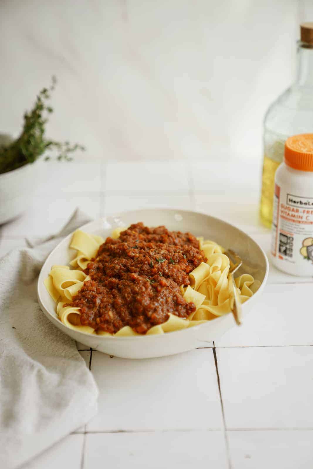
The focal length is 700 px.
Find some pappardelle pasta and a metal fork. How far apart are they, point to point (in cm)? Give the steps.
Pappardelle pasta: pixel (144, 283), depth ≈ 62.9 cm
Metal fork: pixel (234, 287), depth ≈ 61.9 cm
Gap in the image plane ≈ 8.0 cm
Depth gap = 62.9 − 61.9 = 1.0 cm
Total distance = √(gap in the image plane² + depth gap²) = √(8.0² + 1.0²) = 8.1 cm
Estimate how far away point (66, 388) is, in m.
0.578
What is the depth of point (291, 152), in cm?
67.4
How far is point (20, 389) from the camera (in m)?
0.581
